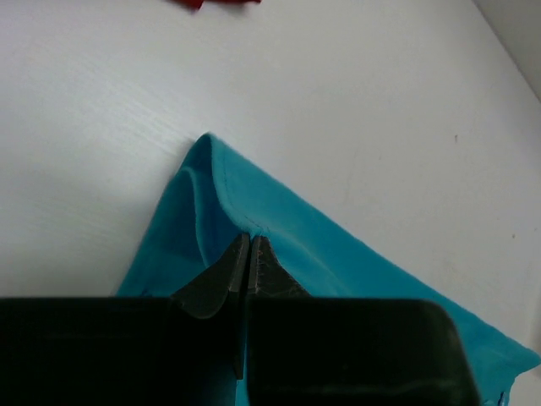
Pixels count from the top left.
**Question:** camera to the point at column 359, row 150 distance pls
I need it in millimetres. A rough figure will do.
**Answer:** Roughly 323 millimeters

**Question:** how far is the point at column 301, row 134 from the point at column 289, row 68 in real life
I need it in millimetres. A rough figure will do.
**Answer:** Roughly 56 millimeters

**Question:** Which has more distance from the camera: the point at column 25, row 331 or the point at column 490, row 115?
**Answer:** The point at column 490, row 115

**Question:** 200 millimeters — is the point at column 301, row 134 closer than that to the camera? True or false?
**Answer:** False

**Question:** Straight-line distance, the point at column 359, row 150 to the point at column 490, row 115? I need it in millimetres. A rough figure will do.
**Answer:** Roughly 250 millimeters

**Question:** For this image, determine the depth of the point at column 289, row 68. I need it in millimetres. A rough figure will do.
**Answer:** Roughly 279 millimeters

**Question:** Which of the two, the point at column 480, row 143 or the point at column 185, row 150, is further from the camera?
**Answer:** The point at column 480, row 143

**Question:** How far is it from the point at column 25, row 331 over to the point at column 185, row 150? I need it in millimetres. A rough figure will do.
**Answer:** Roughly 214 millimeters

